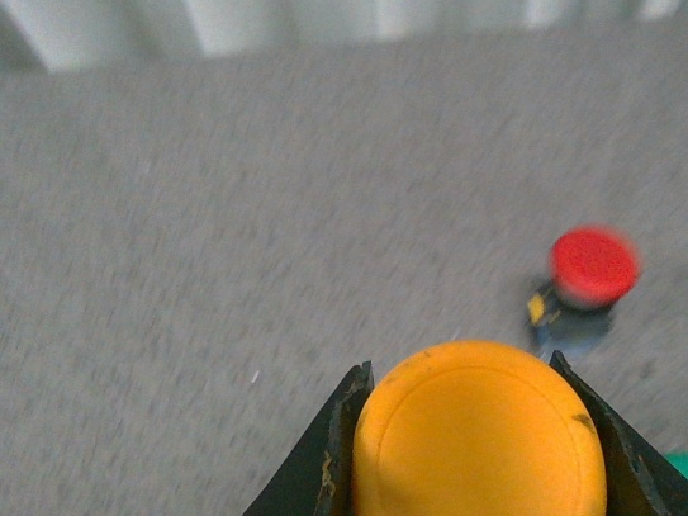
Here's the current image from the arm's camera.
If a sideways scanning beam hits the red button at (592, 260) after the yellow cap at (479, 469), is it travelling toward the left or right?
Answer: right
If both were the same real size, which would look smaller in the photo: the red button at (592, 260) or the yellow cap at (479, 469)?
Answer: the red button
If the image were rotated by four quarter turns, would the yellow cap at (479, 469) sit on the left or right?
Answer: right
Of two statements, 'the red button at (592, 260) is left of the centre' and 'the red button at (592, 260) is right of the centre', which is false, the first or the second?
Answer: the first
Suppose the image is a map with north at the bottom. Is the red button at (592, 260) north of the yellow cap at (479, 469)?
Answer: no
